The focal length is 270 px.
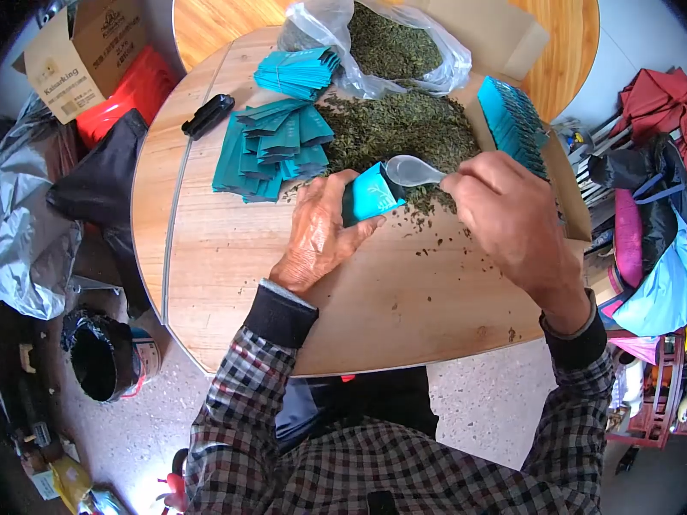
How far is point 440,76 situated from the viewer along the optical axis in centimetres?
45.8

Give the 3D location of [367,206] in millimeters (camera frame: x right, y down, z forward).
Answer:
(29, -61, 313)

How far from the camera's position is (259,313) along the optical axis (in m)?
0.302

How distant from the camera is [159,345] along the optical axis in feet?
3.093

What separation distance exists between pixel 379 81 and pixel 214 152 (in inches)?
12.14

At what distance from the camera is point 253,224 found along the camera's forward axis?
38.1 centimetres

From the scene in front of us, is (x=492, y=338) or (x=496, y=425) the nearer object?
(x=492, y=338)

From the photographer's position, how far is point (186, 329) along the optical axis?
1.083 ft

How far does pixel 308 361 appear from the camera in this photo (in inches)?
13.72

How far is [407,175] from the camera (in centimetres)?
27.4

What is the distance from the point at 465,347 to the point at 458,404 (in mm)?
971

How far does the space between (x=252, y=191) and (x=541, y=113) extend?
113.7cm

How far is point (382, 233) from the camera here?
1.316 feet

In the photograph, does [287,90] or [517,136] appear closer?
[517,136]

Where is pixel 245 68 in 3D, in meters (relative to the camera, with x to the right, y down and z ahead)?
(-0.228, -0.433, 0.458)

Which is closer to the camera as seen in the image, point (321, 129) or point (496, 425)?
point (321, 129)

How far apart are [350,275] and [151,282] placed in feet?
1.135

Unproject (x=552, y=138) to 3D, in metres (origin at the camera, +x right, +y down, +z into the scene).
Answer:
(0.545, -0.323, 0.482)

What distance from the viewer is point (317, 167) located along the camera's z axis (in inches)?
14.88

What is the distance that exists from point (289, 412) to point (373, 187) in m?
0.414

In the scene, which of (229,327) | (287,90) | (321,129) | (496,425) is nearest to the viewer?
(229,327)

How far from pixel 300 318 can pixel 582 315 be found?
31.5 centimetres

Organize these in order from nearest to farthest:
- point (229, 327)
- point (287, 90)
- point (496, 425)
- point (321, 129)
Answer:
point (229, 327)
point (321, 129)
point (287, 90)
point (496, 425)
